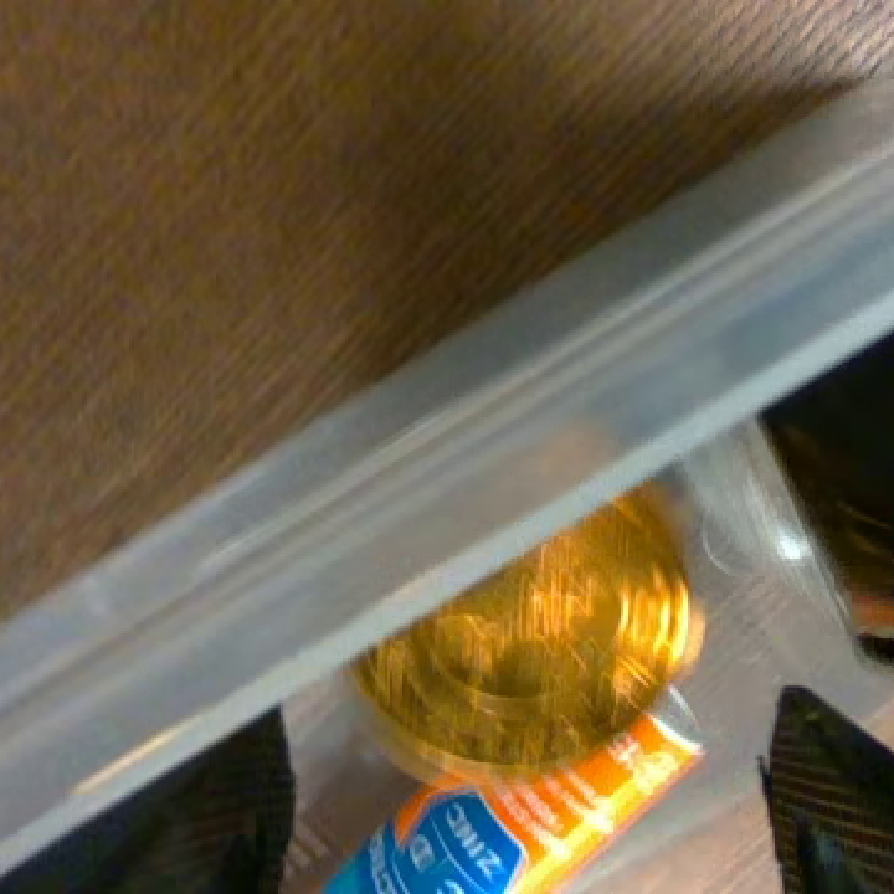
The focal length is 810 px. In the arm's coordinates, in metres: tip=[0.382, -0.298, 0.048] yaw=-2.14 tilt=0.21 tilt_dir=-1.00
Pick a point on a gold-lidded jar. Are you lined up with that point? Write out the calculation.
Gold-lidded jar: at (510, 684)
Going straight down, the gripper lands at: (509, 565)
Offset right in the picture: about 0.000 m
Offset up in the picture: about -0.022 m
Picture right, in the arm's axes = (cos(yaw), sin(yaw)) = (cos(-2.14), sin(-2.14)) = (-0.539, -0.842)
Picture up, in the arm's axes = (-sin(yaw), cos(yaw)) = (0.842, -0.539)
Move = offset right * picture right + offset up * picture up = 0.000 * (-0.539, -0.842) + (-0.022) * (0.842, -0.539) = (-0.019, 0.012) m
New position = tip + move = (0.382, -0.298) + (-0.019, 0.012) = (0.363, -0.286) m
Distance to move = sqrt((-0.019)^2 + 0.012^2) = 0.022 m
Lined up (within 0.02 m)? 0.022 >= 0.02, so no
